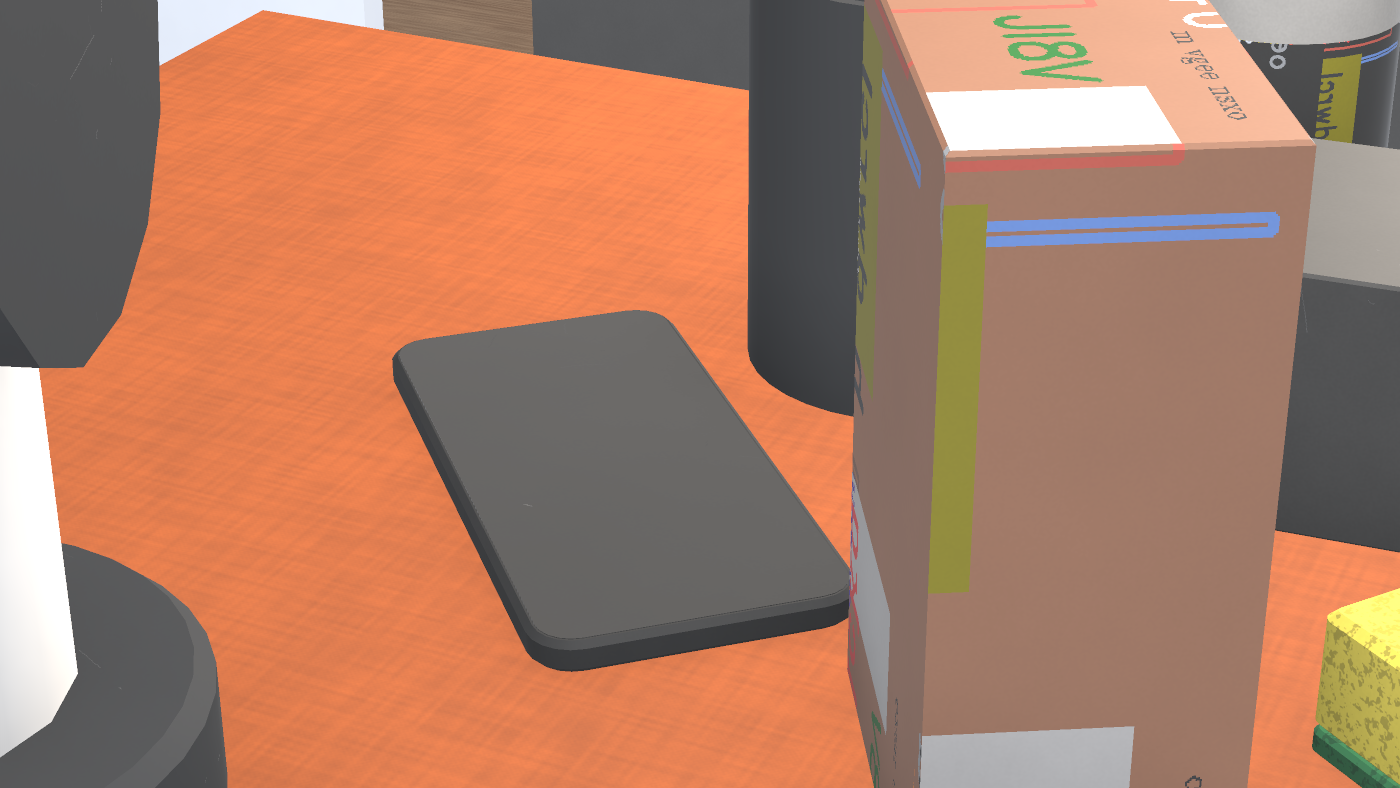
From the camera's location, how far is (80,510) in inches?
25.81

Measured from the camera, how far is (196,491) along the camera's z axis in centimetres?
66.4

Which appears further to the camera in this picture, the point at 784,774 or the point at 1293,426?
the point at 1293,426

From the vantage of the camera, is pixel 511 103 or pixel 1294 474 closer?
pixel 1294 474

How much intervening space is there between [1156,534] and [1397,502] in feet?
0.603

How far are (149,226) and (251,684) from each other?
256 mm

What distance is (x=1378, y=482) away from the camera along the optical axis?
62.9cm

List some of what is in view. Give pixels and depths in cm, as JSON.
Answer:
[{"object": "phone", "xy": [616, 492], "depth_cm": 64.6}]

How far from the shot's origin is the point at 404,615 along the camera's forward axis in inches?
24.11

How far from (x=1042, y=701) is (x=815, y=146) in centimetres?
22.5

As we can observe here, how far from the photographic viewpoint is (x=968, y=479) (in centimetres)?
45.8

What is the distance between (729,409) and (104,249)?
234mm

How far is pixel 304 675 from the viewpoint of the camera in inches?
23.25

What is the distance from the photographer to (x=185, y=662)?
0.531 meters

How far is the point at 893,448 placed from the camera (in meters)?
0.504

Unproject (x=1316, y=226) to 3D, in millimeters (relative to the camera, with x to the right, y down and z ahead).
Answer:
(145, -39, 637)

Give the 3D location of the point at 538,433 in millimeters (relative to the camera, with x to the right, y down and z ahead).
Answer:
(-40, 10, 672)

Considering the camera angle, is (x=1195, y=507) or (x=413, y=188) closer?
(x=1195, y=507)
